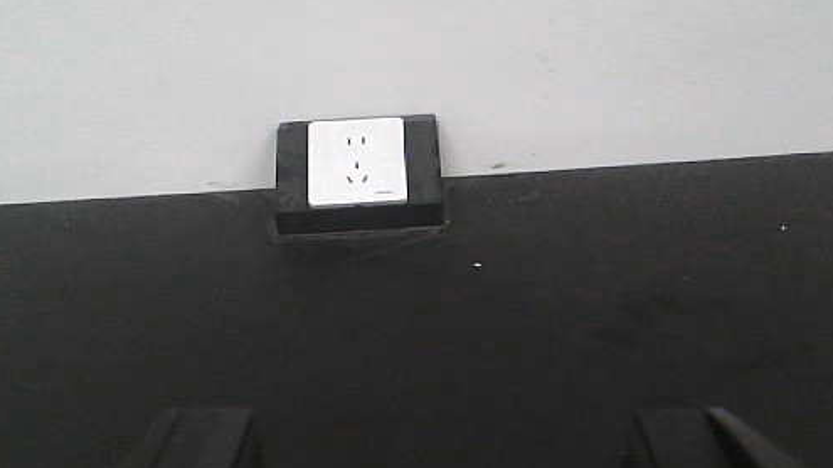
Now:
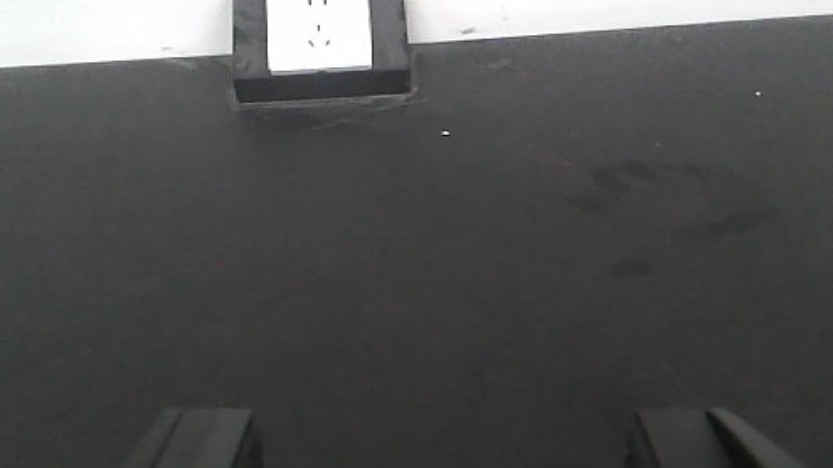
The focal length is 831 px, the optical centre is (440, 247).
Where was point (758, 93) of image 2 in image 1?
[784, 228]
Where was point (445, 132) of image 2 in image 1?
[476, 263]
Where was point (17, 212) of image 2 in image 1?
[63, 342]
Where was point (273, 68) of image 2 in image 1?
[313, 202]
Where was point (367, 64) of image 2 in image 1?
[402, 198]
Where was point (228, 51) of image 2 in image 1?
[270, 185]
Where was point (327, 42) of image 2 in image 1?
[364, 178]
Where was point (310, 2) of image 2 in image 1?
[349, 141]
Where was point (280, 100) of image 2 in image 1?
[319, 232]
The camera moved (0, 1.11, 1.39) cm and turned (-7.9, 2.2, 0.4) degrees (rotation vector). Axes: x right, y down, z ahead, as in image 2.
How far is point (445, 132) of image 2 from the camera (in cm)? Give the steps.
Same point in image 1: (476, 263)
Lens distortion: small
Corrected for the turn = (476, 263) rotated by (7.9, -2.2, -0.4) degrees = (444, 148)
Parallax in y = 148 − 132 = 16 px
Pixels from centre = 148 − 247 = -99 px
Depth = (focal length × move down − pixels from centre × move ahead) ÷ parallax = (831 × 1.11 − (-99) × 1.39) ÷ 16 = (922.41 − (-137.61)) ÷ 16 = 1060.02 ÷ 16 = 66.3 cm
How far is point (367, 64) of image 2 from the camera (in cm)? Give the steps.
Same point in image 1: (402, 198)
Lens distortion: small
Corrected for the turn = (402, 198) rotated by (7.9, -2.2, -0.4) degrees = (368, 81)
Parallax in y = 81 − 64 = 17 px
Pixels from centre = 81 − 247 = -166 px
Depth = (focal length × move down − pixels from centre × move ahead) ÷ parallax = (831 × 1.11 − (-166) × 1.39) ÷ 17 = (922.41 − (-230.74)) ÷ 17 = 1153.15 ÷ 17 = 67.8 cm
